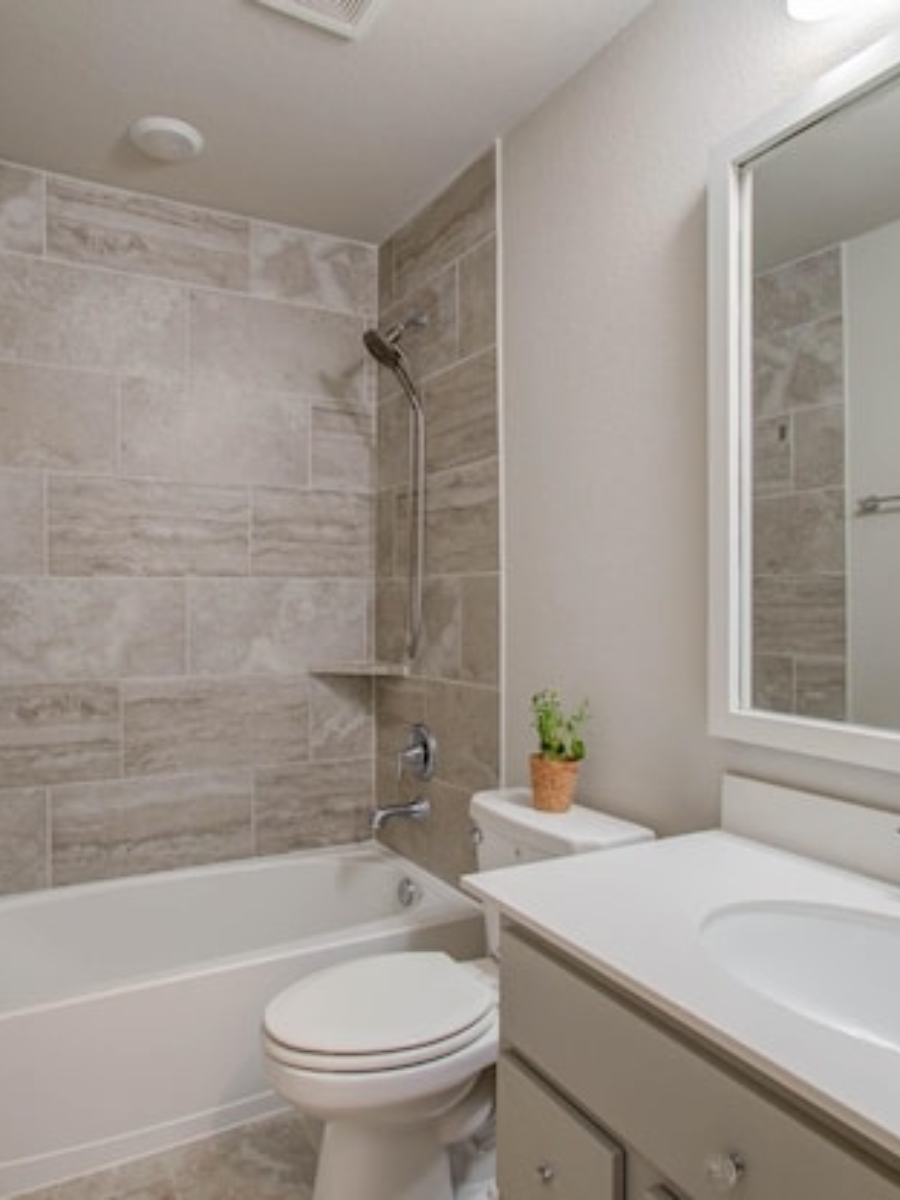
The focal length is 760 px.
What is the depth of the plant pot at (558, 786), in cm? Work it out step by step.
Edge pixels: (554, 755), (554, 813)
Physical size ≈ 12.4 cm
Size in pixels = 813 − 755 = 58 px
Distance = focal length × physical size ÷ size in pixels = 760 × 12.4 ÷ 58 = 162.5 cm
